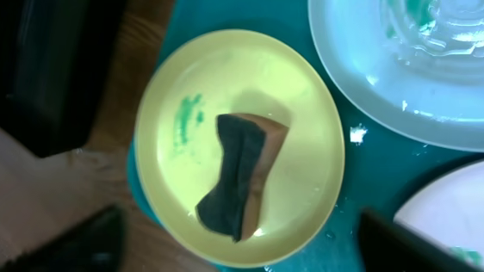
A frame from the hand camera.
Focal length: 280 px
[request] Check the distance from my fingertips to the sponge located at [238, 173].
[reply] The gap is 113 millimeters.
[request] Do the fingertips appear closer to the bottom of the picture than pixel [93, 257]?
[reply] No.
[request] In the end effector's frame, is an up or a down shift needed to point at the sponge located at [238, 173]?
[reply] Go down.
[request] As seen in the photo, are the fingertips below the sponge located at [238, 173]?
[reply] Yes.
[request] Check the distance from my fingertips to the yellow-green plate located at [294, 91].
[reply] The gap is 138 millimeters.
